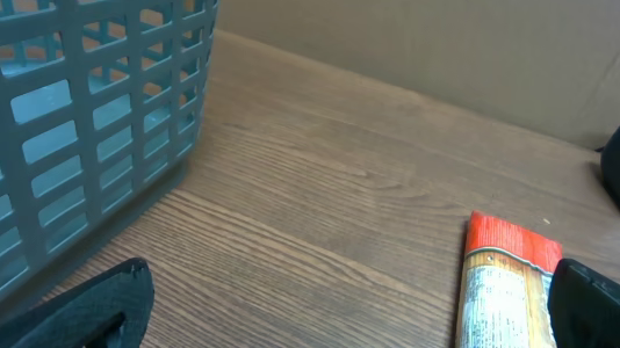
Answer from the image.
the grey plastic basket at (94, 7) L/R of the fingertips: left
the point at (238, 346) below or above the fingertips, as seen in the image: below
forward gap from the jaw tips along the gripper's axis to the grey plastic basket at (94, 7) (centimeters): 11.0
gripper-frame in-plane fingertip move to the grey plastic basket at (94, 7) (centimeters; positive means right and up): [-11.3, 5.5]
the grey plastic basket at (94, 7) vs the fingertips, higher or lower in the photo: higher
